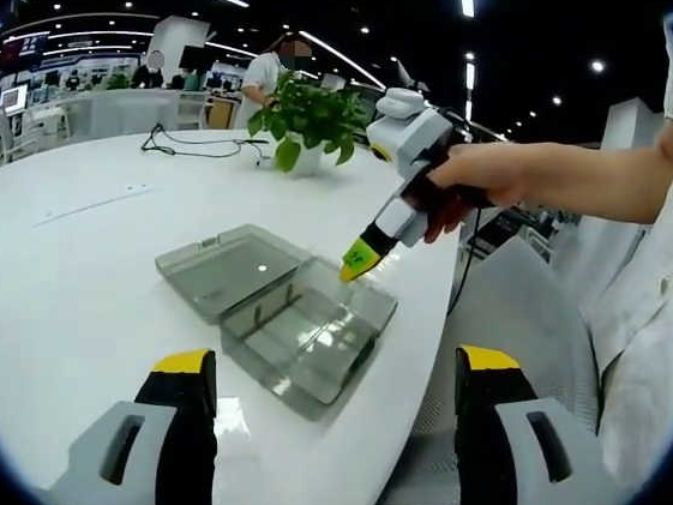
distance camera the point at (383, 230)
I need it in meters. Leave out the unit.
0.211

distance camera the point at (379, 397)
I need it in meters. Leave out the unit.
0.216

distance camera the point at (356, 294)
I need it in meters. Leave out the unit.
0.300

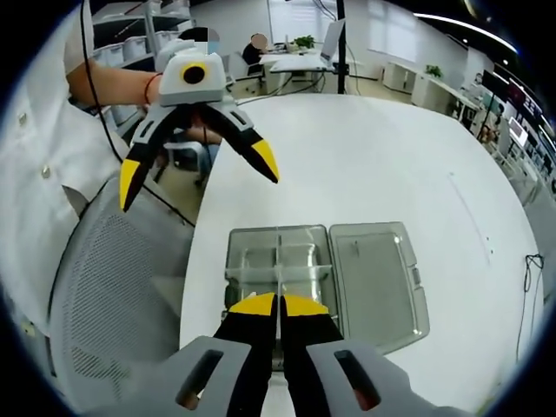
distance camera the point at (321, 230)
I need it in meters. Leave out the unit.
0.212

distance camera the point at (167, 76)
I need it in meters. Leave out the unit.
0.123

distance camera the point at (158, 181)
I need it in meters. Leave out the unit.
1.563

